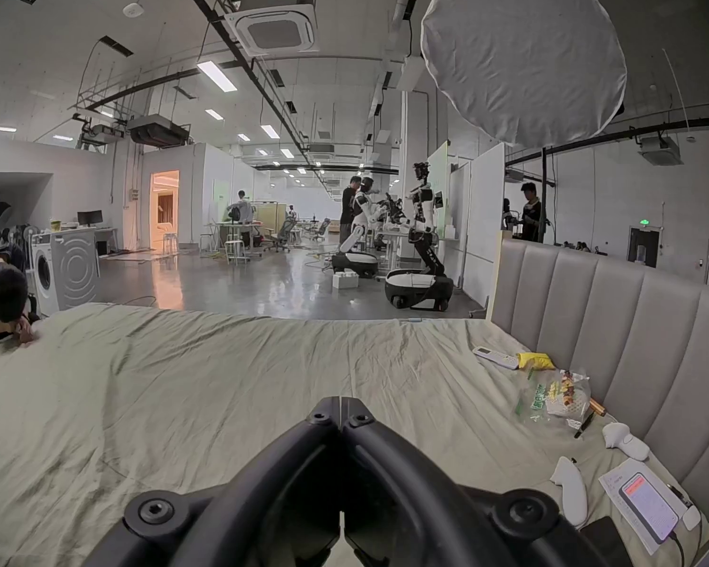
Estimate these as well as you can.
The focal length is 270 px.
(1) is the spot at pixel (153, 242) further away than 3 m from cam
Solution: Yes
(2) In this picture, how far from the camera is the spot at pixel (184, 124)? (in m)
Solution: Around 5.616 m
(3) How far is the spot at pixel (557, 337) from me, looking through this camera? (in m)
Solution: Around 0.637 m
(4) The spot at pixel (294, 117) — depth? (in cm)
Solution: Around 678.1 cm
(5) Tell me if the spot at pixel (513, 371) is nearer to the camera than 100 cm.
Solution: Yes
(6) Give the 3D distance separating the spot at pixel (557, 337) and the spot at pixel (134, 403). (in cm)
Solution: Around 108.8 cm
